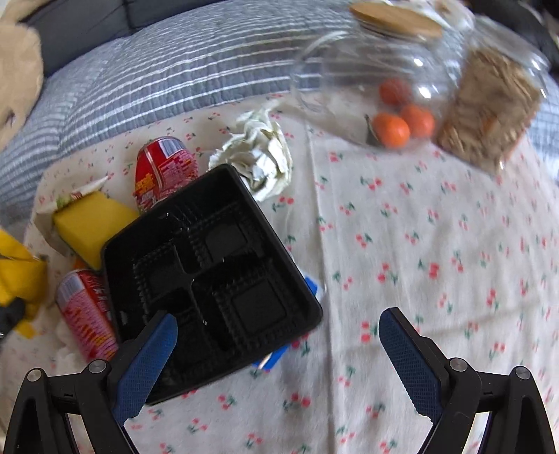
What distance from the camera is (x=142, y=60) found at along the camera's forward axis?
30.6cm

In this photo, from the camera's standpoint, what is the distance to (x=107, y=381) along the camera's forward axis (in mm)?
53

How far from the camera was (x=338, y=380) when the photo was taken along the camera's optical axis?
0.132m

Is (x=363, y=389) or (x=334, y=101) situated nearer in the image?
(x=363, y=389)

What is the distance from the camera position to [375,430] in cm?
11.1

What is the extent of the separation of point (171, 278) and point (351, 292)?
0.117 meters

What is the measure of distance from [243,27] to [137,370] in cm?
43.0

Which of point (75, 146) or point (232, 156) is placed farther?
point (75, 146)

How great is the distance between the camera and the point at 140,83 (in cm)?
27.4

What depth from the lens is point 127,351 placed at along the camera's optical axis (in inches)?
2.71

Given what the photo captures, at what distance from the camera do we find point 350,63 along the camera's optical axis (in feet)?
0.540

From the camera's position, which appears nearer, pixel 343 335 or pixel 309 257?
pixel 343 335

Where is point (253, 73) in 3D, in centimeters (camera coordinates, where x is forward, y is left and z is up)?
(25.2, 3.2, 19.3)

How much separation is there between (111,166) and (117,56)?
1.335 ft

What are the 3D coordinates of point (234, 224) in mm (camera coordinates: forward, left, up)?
(144, 26, 5)

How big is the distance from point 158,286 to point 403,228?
0.589 ft

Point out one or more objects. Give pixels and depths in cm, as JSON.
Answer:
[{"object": "black tray", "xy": [210, 276], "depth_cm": 12.9}]

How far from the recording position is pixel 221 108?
26.6cm
